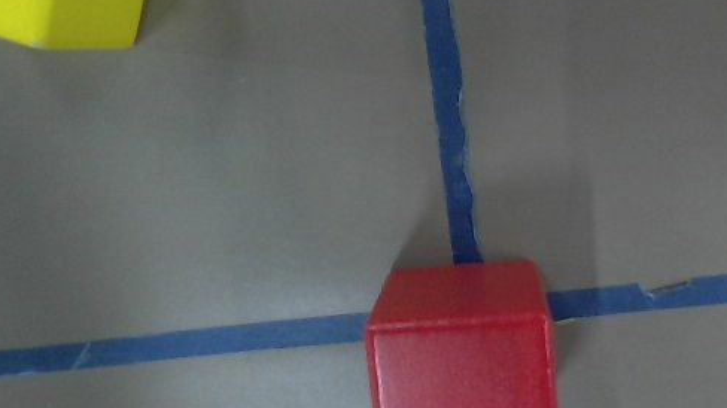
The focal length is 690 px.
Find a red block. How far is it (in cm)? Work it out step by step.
Pixel: (459, 337)
Endpoints: (369, 381), (555, 369)
Size in the image = sqrt((555 - 369)^2 + (381 - 369)^2) = 186 px
Physical size: about 4.9 cm
Depth = focal length * physical size / size in the image = 690 * 4.9 / 186 = 18.2 cm
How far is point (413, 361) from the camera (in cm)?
18.2
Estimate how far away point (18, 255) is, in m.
0.236
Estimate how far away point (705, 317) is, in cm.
22.5
